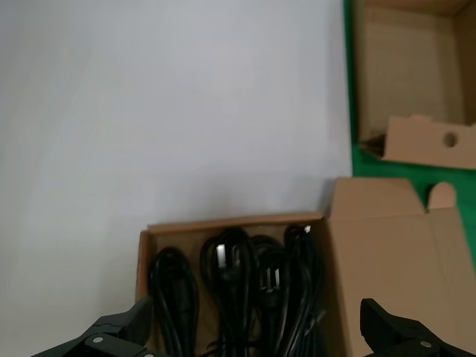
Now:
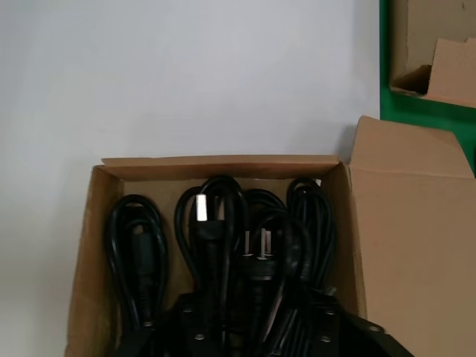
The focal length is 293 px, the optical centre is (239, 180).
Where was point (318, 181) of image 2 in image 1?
[308, 227]
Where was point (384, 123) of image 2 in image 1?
[355, 179]
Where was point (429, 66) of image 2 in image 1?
[385, 135]
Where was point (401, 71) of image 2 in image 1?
[365, 136]
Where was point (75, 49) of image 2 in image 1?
[109, 128]
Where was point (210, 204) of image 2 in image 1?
[228, 253]
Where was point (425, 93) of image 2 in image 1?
[384, 156]
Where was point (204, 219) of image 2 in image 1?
[225, 265]
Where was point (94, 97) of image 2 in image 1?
[127, 167]
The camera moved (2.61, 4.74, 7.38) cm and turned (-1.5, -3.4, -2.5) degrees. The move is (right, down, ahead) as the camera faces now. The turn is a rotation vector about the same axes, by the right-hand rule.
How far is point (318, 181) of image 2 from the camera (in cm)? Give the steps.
Same point in image 1: (308, 227)
Lens distortion: small
With the camera's turn undone = (308, 227) rotated by (1.5, 3.4, 2.5) degrees = (324, 223)
Shift in y = 223 − 181 = 42 px
Pixels from centre = 223 − 180 = 43 px
Depth = (focal length × move down − pixels from centre × move ahead) ÷ shift = (293 × 4.74 − 43 × 7.38) ÷ 42 = (1388.82 − 317.34) ÷ 42 = 1071.48 ÷ 42 = 25.5 cm
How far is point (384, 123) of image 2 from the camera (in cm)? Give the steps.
Same point in image 1: (355, 179)
Lens distortion: small
With the camera's turn undone = (355, 179) rotated by (1.5, 3.4, 2.5) degrees = (376, 177)
Shift in y = 177 − 123 = 54 px
Pixels from centre = 177 − 180 = -3 px
Depth = (focal length × move down − pixels from centre × move ahead) ÷ shift = (293 × 4.74 − (-3) × 7.38) ÷ 54 = (1388.82 − (-22.14)) ÷ 54 = 1410.96 ÷ 54 = 26.1 cm
